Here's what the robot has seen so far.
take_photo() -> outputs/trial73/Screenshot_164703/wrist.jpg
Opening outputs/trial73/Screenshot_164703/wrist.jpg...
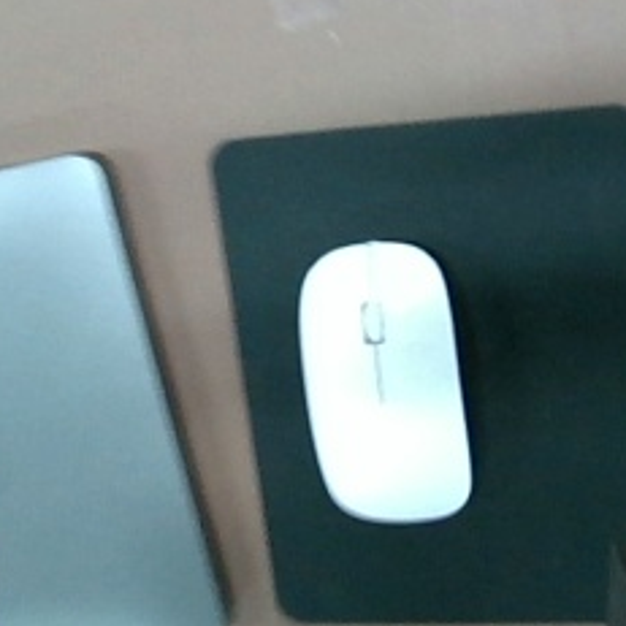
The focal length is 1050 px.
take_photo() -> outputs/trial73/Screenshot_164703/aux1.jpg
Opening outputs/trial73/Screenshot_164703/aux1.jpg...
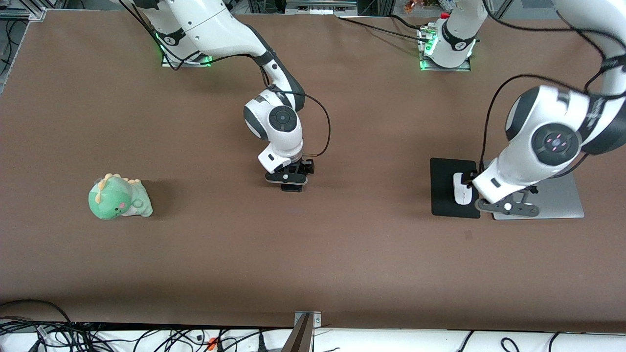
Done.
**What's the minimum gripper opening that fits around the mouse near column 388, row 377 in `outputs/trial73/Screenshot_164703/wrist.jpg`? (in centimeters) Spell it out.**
Six centimetres.

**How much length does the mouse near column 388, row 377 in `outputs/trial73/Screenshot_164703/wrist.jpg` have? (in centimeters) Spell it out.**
Eleven centimetres.

